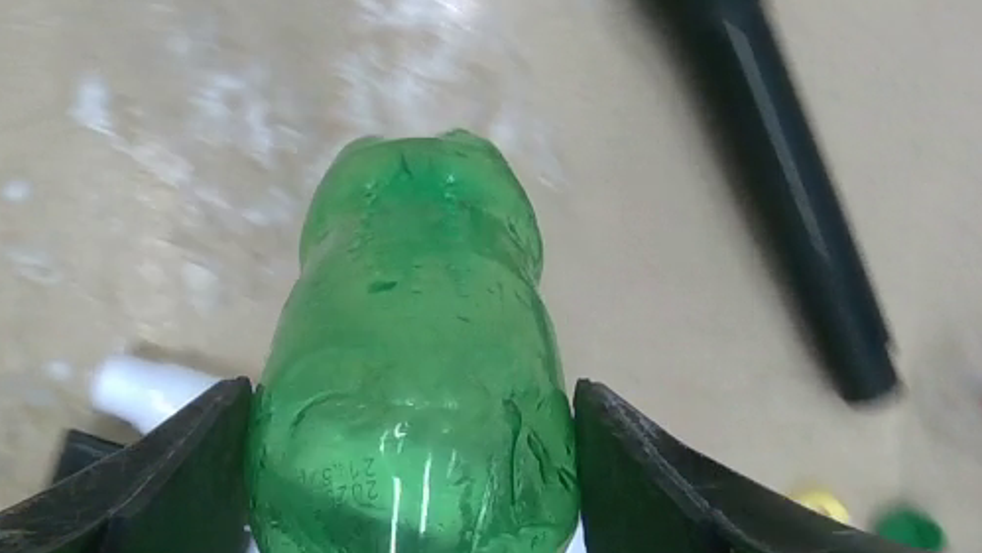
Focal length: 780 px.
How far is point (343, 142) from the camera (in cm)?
32.1
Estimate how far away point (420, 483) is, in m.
0.113
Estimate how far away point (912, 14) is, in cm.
33.1
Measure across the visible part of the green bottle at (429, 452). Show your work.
Physical size ≈ 5.4 cm
Endpoints: (249, 465), (571, 442)
Apparent size = √((571 − 249)² + (465 − 442)²) = 323 px
